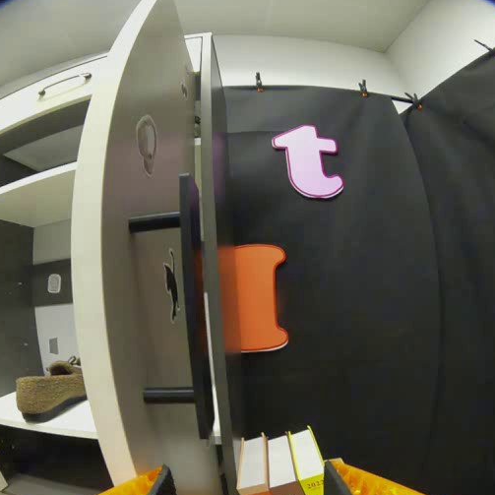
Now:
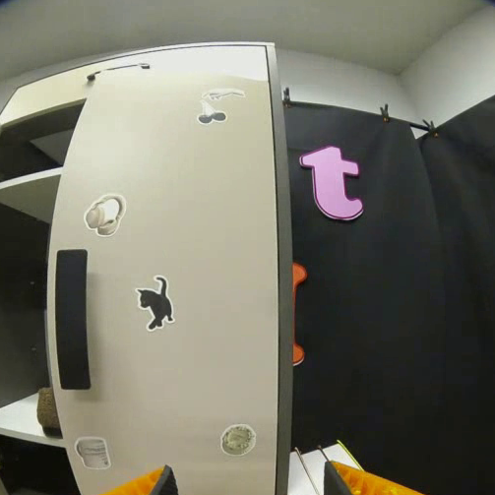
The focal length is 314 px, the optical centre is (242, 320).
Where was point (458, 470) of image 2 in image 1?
[458, 457]
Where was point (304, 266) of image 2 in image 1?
[282, 247]
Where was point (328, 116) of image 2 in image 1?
[302, 96]
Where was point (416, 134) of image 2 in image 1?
[399, 107]
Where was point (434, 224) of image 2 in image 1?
[422, 198]
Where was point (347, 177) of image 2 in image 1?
[324, 155]
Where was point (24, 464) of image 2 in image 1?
[20, 451]
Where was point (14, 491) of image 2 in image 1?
[10, 477]
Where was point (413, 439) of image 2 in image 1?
[410, 423]
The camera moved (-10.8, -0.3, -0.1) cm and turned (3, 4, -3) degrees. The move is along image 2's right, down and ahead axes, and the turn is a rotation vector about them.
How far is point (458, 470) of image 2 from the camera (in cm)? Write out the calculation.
Same point in image 1: (458, 457)
Lens distortion: too large to triangulate
Estimated depth ≈ 71.9 cm
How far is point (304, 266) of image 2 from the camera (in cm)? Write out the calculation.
Same point in image 1: (282, 247)
Lens distortion: too large to triangulate
Estimated depth ≈ 82.0 cm
